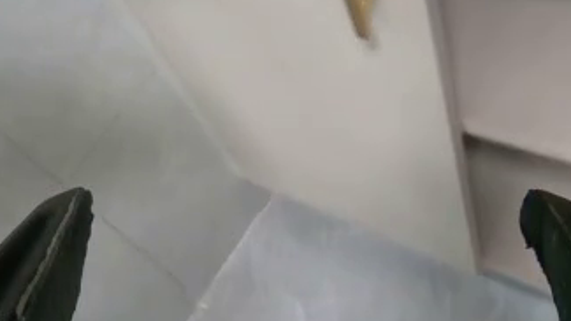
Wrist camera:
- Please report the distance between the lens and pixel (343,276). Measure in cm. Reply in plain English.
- The distance between the lens and pixel (343,276) is 97.9 cm.
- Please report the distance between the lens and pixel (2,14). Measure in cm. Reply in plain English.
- The distance between the lens and pixel (2,14) is 61.5 cm.
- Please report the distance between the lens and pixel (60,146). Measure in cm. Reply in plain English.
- The distance between the lens and pixel (60,146) is 70.8 cm.
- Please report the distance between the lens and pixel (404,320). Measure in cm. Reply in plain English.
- The distance between the lens and pixel (404,320) is 91.4 cm.
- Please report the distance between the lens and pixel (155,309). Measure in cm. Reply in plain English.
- The distance between the lens and pixel (155,309) is 92.6 cm.
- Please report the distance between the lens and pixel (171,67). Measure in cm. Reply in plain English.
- The distance between the lens and pixel (171,67) is 79.3 cm.
